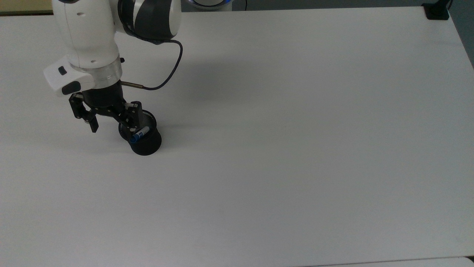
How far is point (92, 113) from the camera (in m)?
0.690
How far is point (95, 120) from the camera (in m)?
0.744
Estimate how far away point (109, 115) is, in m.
0.698
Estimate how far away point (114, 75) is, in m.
0.601
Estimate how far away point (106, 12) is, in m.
0.515
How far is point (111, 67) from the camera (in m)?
0.583
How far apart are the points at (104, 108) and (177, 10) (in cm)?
25.6
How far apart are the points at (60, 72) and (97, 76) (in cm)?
6.3
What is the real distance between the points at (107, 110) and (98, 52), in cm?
15.7
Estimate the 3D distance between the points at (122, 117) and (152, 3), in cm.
25.7
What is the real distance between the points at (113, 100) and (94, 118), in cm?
12.4
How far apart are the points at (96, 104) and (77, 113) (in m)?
0.097
